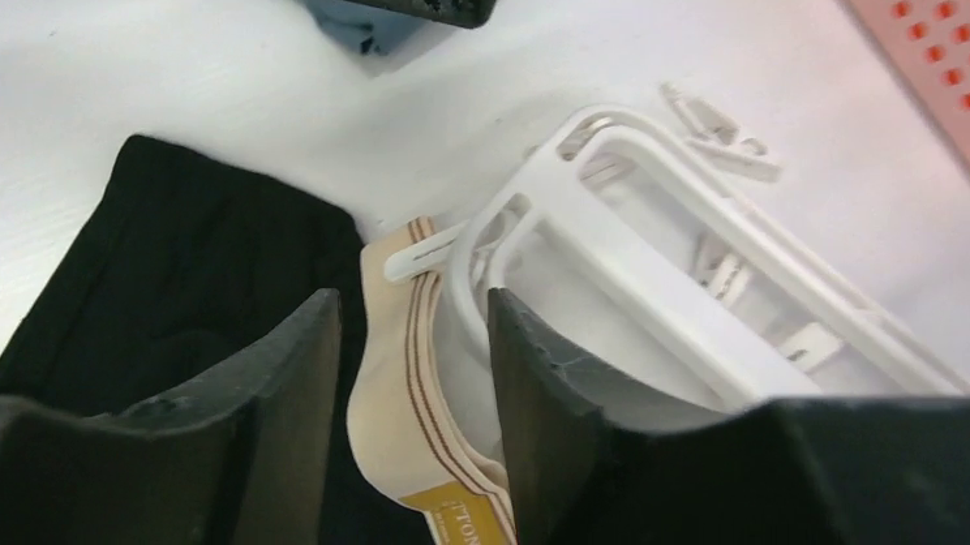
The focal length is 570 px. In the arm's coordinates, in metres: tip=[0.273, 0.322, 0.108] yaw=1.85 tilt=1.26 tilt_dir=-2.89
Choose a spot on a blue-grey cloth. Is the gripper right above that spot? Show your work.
Blue-grey cloth: pixel (373, 29)
Spot straight below the gripper: (400, 337)
Offset right in the image ≈ -0.014 m
Offset up in the image ≈ 0.154 m
Image right, in the arm's axes = (cos(yaw), sin(yaw)) = (cos(1.85), sin(1.85)) = (-0.276, 0.961)
Image up, in the arm's axes = (-sin(yaw), cos(yaw)) = (-0.961, -0.276)
Move = offset right × image right + offset up × image up = -0.014 × (-0.276, 0.961) + 0.154 × (-0.961, -0.276) = (-0.144, -0.056) m
New position = tip + move = (0.273, 0.322) + (-0.144, -0.056) = (0.129, 0.266) m
Distance to move = √((-0.144)² + (-0.056)²) = 0.155 m
Lined up (within 0.02 m)? 0.155 ≥ 0.02, so no
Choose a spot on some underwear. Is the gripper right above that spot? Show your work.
Underwear: pixel (419, 460)
Spot straight below the gripper: (400, 337)
Offset right in the image ≈ 0.006 m
Offset up in the image ≈ -0.041 m
Image right, in the arm's axes = (cos(yaw), sin(yaw)) = (cos(1.85), sin(1.85)) = (-0.276, 0.961)
Image up, in the arm's axes = (-sin(yaw), cos(yaw)) = (-0.961, -0.276)
Move = offset right × image right + offset up × image up = 0.006 × (-0.276, 0.961) + (-0.041) × (-0.961, -0.276) = (0.038, 0.017) m
New position = tip + move = (0.273, 0.322) + (0.038, 0.017) = (0.311, 0.339) m
Distance to move = √(0.038² + 0.017²) = 0.042 m
Lined up (within 0.02 m)? 0.042 ≥ 0.02, so no
